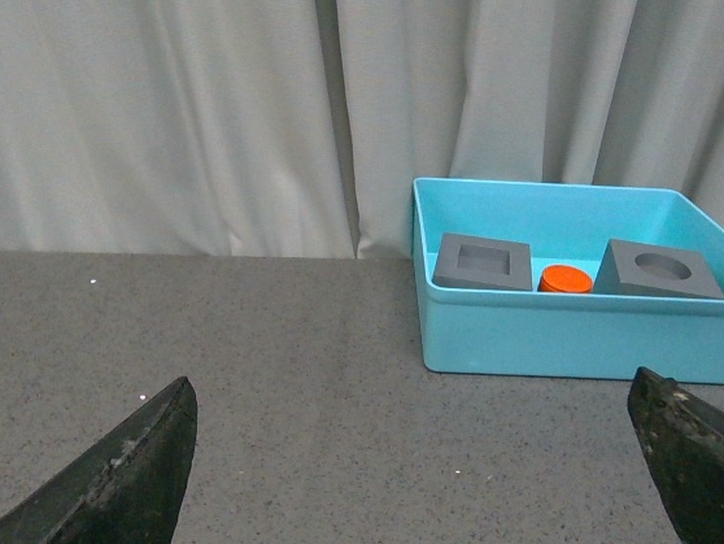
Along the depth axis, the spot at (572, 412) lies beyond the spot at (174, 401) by 0.36 m.
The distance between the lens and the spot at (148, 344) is 0.51 m.
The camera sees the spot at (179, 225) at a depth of 0.64 m.
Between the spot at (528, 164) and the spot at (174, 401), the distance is 0.60 m.
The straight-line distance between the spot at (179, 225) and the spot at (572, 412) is 0.49 m.
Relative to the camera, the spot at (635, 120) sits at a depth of 0.61 m.
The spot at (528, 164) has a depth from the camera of 0.62 m.
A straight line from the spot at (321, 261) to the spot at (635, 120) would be 0.41 m long.
